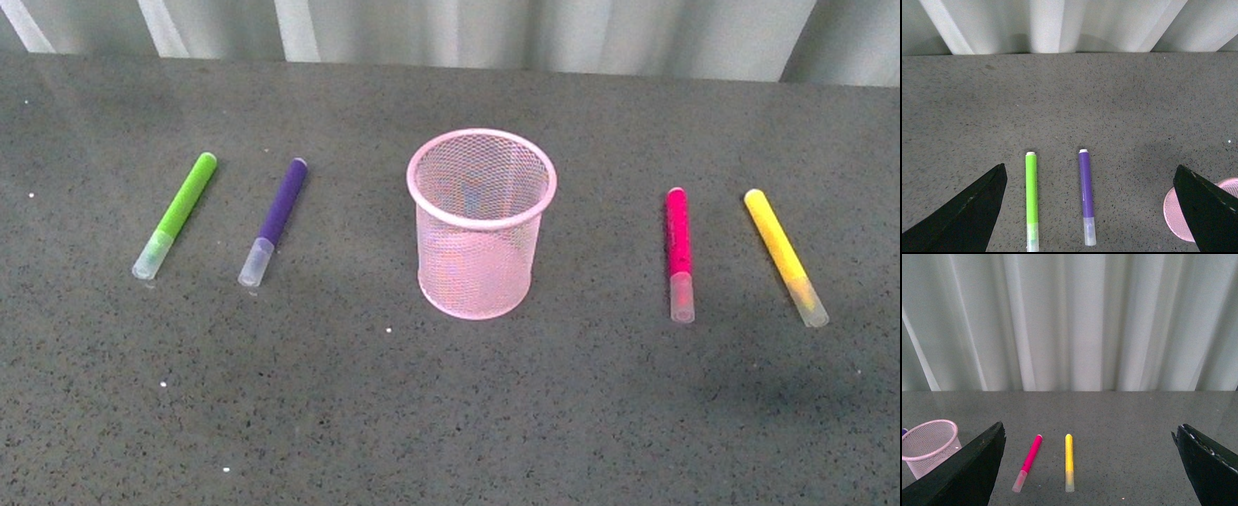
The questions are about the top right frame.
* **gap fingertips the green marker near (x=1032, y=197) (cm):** 21.2
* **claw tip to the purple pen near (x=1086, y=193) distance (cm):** 21.4
